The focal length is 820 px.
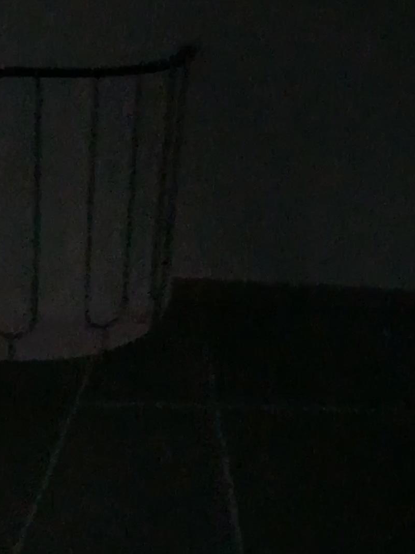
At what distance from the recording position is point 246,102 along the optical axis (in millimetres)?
2739

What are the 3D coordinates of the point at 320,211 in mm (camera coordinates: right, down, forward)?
(405, -235, 2938)

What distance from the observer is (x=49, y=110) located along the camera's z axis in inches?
106

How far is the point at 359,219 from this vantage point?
2.96m

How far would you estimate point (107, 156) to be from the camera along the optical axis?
276cm

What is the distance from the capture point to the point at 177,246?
117 inches

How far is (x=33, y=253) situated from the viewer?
2.75 meters

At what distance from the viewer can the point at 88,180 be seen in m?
2.79

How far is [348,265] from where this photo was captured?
10.0ft

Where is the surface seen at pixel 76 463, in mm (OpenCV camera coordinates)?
(-341, 485, 2164)

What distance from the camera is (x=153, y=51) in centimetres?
264
